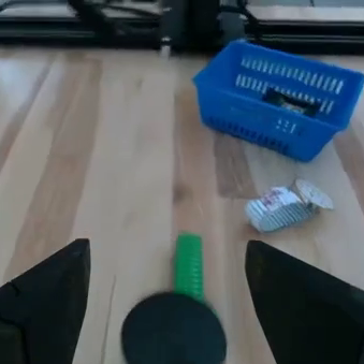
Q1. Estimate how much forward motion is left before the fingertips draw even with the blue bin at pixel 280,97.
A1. 33.7 centimetres

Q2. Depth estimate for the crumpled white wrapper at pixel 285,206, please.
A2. 28.2 centimetres

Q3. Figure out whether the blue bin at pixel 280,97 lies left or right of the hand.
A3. Right

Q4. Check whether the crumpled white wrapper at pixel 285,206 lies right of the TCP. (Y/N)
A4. Y

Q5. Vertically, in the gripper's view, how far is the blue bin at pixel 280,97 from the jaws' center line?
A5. Up 1.9 centimetres

